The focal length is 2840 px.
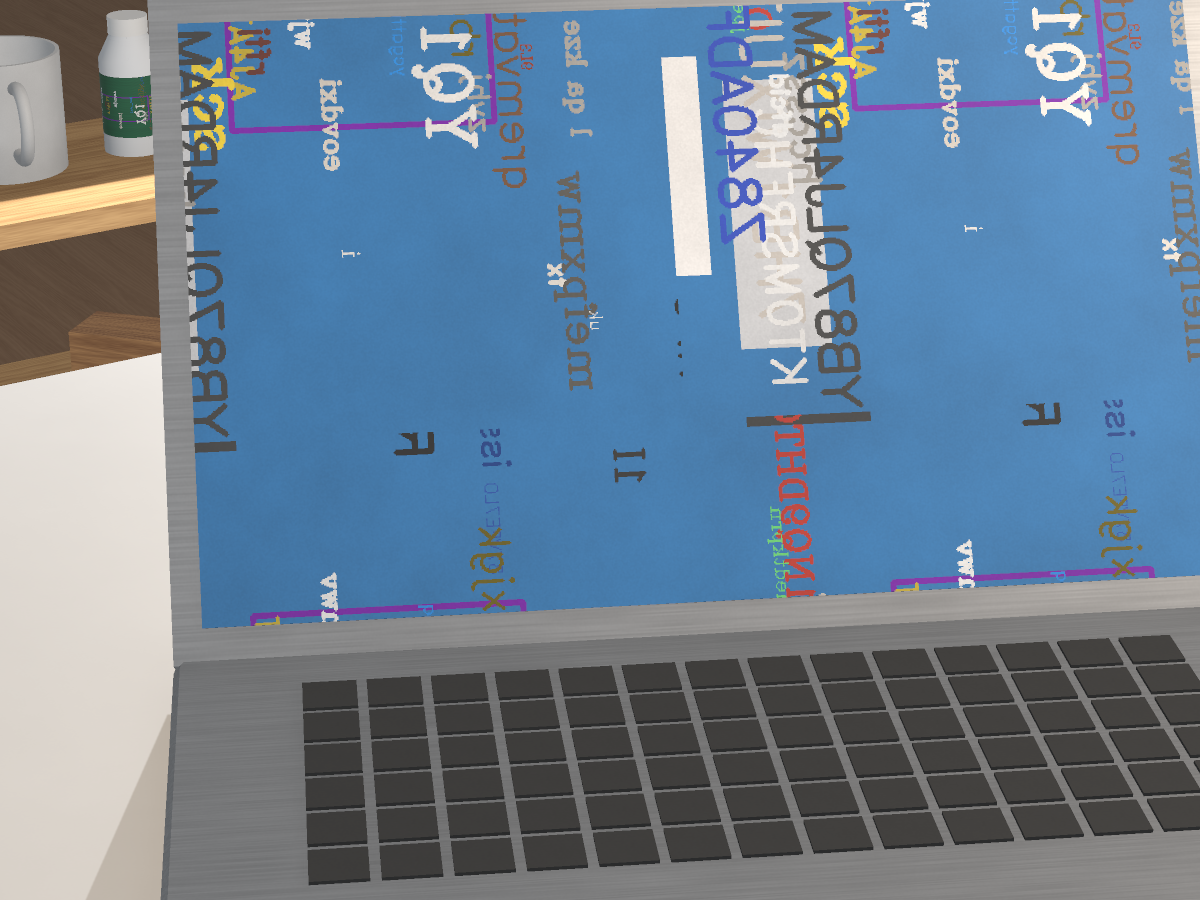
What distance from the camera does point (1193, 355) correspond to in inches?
35.33

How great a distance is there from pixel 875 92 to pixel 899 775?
9.20 inches

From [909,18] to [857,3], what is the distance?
17 millimetres

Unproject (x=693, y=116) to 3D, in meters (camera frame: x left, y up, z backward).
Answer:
(-0.029, 0.105, -0.896)

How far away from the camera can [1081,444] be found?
889mm

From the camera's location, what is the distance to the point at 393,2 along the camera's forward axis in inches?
35.18

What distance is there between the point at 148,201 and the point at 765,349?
1243mm

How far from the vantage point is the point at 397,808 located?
0.771m

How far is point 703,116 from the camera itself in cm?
89.6

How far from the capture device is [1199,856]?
29.48 inches

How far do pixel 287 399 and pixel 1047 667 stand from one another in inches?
9.59

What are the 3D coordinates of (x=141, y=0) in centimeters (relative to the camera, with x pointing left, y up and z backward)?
(67.6, 66.3, -418.7)

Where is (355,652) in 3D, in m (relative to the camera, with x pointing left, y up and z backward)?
(0.074, -0.061, -0.858)

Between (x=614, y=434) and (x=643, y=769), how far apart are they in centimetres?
12.6

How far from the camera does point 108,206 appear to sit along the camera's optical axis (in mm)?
2044

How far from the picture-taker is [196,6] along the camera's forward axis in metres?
0.887

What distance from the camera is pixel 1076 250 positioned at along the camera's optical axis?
0.900m

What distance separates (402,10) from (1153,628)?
30.2 centimetres
